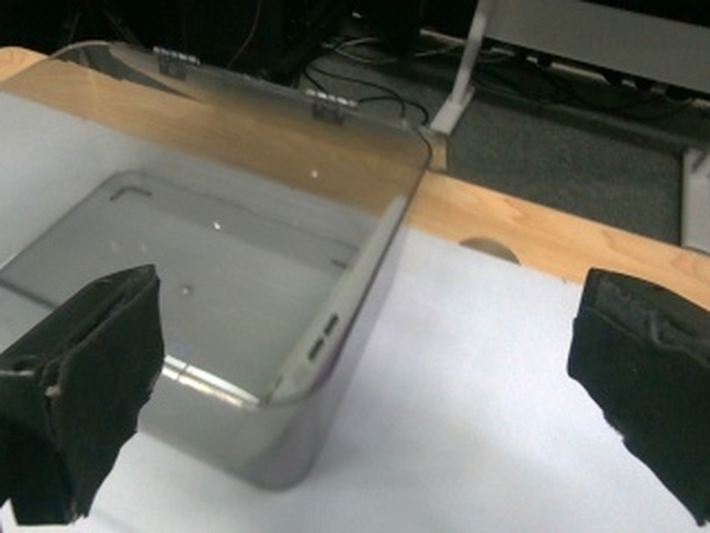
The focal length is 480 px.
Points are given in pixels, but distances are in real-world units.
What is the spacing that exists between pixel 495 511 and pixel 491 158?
141.2 cm

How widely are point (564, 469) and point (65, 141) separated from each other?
348 mm

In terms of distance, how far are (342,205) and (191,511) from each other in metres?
0.198

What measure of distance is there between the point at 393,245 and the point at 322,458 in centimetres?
11.1

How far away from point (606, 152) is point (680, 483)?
1759 millimetres

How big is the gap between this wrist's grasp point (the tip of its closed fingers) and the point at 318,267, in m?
0.203

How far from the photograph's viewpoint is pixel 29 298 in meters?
0.162

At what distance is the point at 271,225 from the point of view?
334 millimetres

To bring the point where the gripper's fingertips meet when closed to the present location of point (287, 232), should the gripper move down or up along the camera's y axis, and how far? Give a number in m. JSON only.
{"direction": "up", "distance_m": 0.030}

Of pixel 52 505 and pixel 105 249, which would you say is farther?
pixel 105 249

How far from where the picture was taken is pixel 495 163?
1.508 meters

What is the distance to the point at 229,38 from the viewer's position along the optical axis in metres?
1.326

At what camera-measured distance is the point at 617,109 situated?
177.1cm

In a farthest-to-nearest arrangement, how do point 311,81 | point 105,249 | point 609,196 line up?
point 311,81 → point 609,196 → point 105,249

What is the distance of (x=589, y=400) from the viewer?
0.275 meters

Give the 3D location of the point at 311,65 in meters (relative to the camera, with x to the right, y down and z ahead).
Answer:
(-0.163, -0.744, 1.774)

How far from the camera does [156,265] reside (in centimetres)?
30.0

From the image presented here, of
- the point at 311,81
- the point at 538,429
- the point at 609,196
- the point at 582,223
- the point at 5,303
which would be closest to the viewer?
the point at 5,303

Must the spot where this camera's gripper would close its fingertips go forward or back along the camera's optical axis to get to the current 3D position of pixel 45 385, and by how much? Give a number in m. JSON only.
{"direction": "back", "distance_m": 0.056}

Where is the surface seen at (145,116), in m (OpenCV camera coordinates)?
(-0.144, -0.103, 0.319)

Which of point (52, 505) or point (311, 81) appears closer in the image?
point (52, 505)

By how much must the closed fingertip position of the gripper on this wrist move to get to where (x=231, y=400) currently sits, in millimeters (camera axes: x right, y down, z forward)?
(-39, 37, 40)

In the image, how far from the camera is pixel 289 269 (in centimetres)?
31.0

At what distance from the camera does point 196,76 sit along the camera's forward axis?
0.282 m

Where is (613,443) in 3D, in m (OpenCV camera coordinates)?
(0.133, 0.092, 0.261)

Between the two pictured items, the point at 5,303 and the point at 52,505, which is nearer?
the point at 52,505

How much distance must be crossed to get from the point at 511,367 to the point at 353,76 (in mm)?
1653
